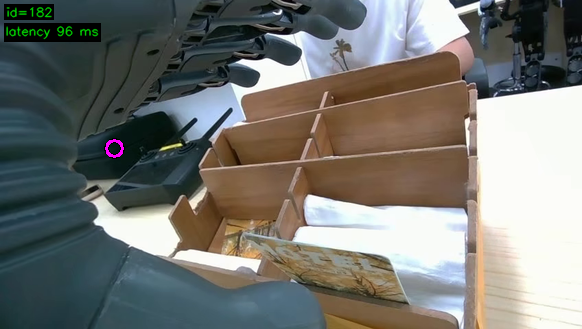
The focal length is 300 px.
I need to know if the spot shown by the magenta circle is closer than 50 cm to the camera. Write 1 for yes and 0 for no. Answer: 0
